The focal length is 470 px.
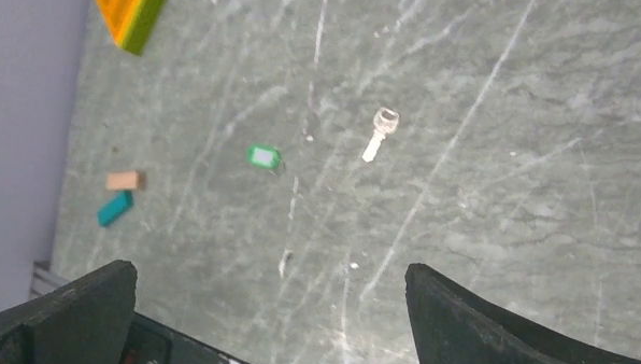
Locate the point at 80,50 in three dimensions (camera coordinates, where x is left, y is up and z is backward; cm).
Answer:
(44.0, 24.1, -83.3)

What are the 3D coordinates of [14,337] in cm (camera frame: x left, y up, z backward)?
(5.6, -2.8, -7.9)

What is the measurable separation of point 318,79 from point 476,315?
1.420 feet

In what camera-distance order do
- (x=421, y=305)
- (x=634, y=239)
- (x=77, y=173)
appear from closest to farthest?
(x=421, y=305)
(x=634, y=239)
(x=77, y=173)

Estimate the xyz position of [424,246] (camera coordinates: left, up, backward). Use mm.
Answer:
(-91, -57, -418)

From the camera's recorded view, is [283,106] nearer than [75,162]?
Yes

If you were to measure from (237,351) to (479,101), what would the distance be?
1.197 feet

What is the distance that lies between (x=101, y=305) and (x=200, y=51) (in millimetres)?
555

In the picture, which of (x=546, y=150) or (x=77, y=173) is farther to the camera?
(x=77, y=173)

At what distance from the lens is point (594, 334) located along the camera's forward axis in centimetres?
34.1

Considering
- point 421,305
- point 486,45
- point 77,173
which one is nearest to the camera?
point 421,305

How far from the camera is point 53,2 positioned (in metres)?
0.788

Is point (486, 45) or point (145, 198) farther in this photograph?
point (145, 198)

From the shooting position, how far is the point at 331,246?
1.540 ft

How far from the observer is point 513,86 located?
0.397 m

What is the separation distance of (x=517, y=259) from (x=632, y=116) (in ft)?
0.421

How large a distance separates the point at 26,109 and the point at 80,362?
0.811 metres

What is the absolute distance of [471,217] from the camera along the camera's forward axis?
1.311 ft

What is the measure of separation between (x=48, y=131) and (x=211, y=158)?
0.408m

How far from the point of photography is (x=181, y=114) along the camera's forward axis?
0.626 m

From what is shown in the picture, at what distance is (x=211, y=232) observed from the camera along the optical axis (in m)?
0.566

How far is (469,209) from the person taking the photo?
40.2cm

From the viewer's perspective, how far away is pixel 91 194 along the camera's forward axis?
72.8cm
